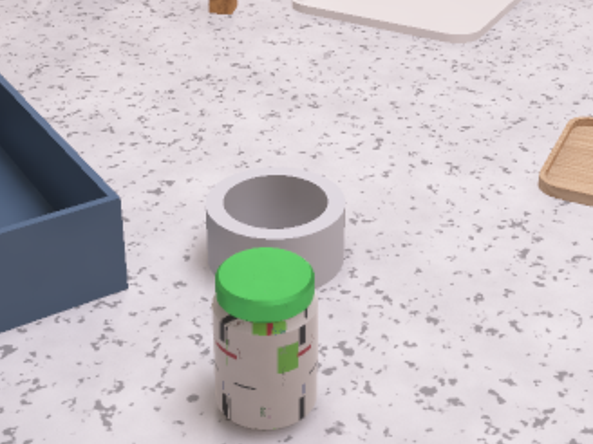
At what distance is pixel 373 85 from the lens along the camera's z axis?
3.385 ft

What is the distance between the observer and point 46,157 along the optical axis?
31.54 inches

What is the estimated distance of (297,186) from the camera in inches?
30.72

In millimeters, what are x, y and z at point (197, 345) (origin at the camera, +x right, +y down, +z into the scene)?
(-64, 80, 684)

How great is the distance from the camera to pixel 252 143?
0.925 meters

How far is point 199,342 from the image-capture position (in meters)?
0.687

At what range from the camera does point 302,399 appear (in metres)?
0.610

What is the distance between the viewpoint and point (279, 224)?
2.632 feet

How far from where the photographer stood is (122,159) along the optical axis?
0.898 m

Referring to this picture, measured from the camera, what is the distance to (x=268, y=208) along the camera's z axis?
2.605ft
